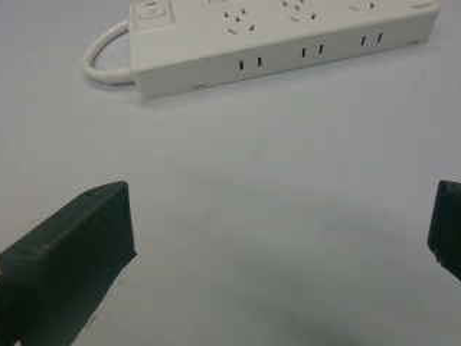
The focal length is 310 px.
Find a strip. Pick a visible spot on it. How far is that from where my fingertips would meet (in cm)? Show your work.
Where the fingertips would meet: at (274, 190), depth ≈ 11.2 cm
Strip: at (284, 35), depth ≈ 20.6 cm
Ahead = object depth − fingertip depth = 20.6 − 11.2 = 9.4 cm
Right of the fingertips ≈ 1.4 cm
Down from the fingertips ≈ -9.7 cm
Total distance = √(ahead² + right² + down²) = √(9.4² + 1.4² + (-9.7)²) = 13.6 cm
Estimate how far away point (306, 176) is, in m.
0.170
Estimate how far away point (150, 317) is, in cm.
13.3
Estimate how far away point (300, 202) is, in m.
0.161
